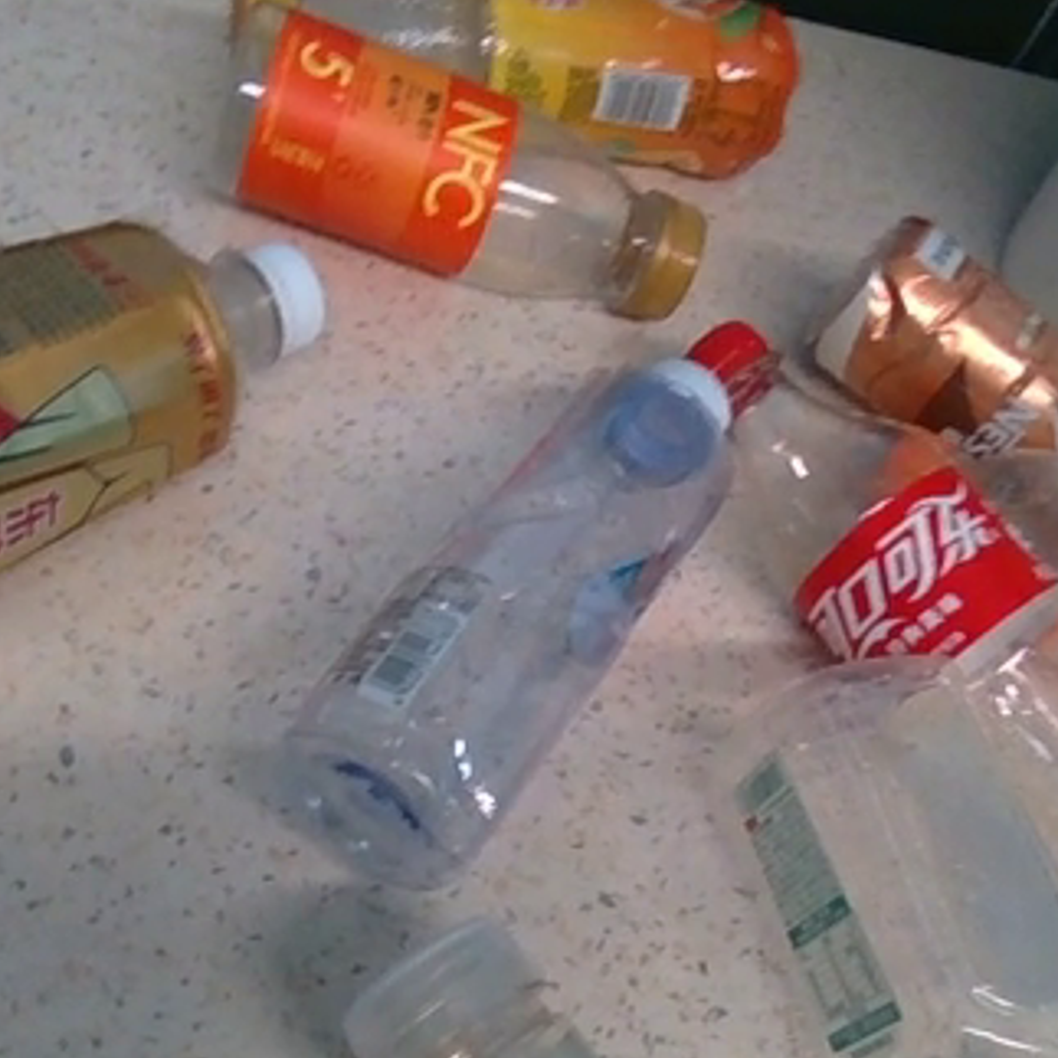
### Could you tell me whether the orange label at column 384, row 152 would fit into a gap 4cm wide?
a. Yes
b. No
b. No

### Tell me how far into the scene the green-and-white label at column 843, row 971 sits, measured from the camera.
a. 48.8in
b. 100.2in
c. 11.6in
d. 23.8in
c. 11.6in

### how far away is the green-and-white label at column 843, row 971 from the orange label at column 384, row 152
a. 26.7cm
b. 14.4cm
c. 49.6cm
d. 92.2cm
a. 26.7cm

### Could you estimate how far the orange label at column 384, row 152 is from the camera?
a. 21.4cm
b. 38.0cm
b. 38.0cm

